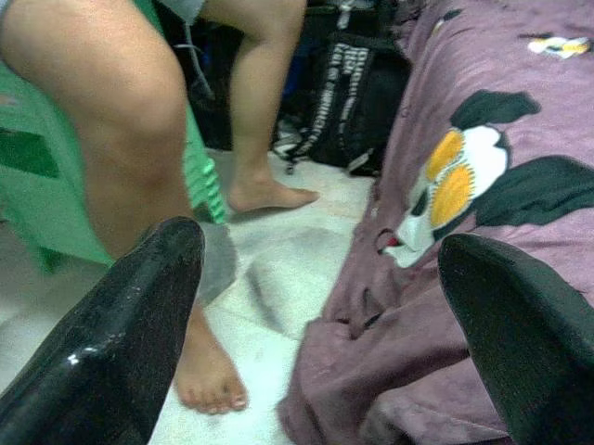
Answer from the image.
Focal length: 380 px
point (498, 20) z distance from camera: 74 cm
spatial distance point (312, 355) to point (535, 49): 60 cm
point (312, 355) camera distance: 56 cm
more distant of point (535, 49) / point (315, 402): point (535, 49)
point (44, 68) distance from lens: 35 cm
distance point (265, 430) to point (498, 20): 87 cm
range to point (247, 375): 66 cm
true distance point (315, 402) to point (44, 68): 44 cm
